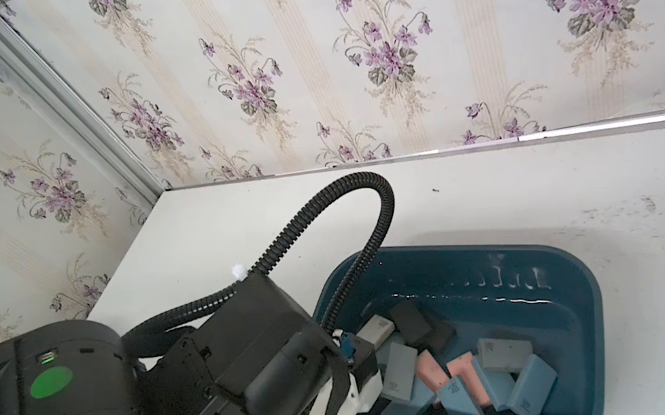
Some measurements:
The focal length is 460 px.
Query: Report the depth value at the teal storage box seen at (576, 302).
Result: The teal storage box seen at (576, 302) sits about 36.5 cm away.
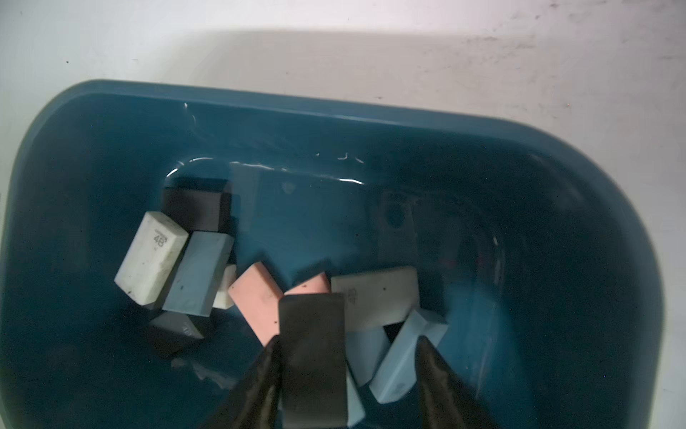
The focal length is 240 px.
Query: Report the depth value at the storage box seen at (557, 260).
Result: The storage box seen at (557, 260) sits about 8.8 cm away.
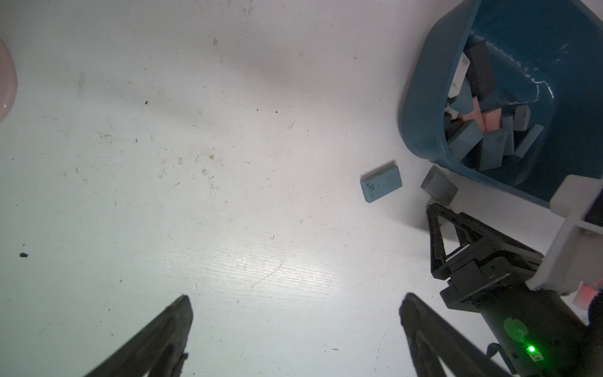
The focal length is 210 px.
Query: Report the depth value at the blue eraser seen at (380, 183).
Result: The blue eraser seen at (380, 183) sits about 23.5 cm away.
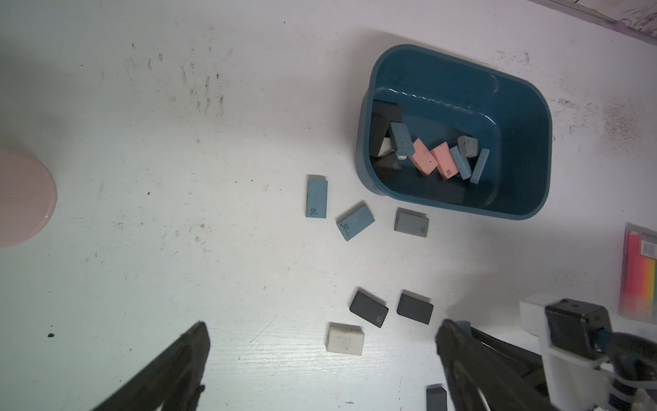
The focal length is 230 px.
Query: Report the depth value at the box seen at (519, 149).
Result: The box seen at (519, 149) sits about 31.8 cm away.
